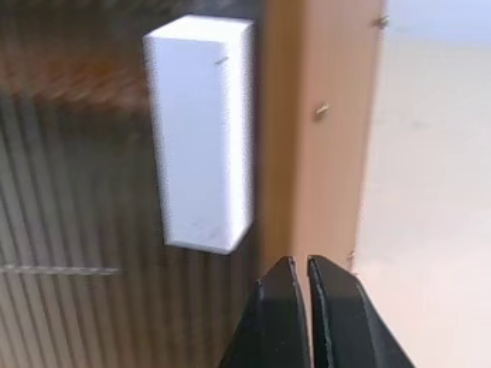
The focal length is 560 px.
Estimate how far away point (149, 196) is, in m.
0.17
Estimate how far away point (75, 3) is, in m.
0.15
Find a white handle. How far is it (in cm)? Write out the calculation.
Position in the image: (201, 132)
Edge pixels: (199, 16), (199, 249)
Span in pixels = 249 - 16 = 233 px
Actual span ≈ 6.0 cm
Distance = focal length · actual span / span in pixels = 560 · 6.0 / 233 = 14.4 cm
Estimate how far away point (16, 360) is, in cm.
24.6
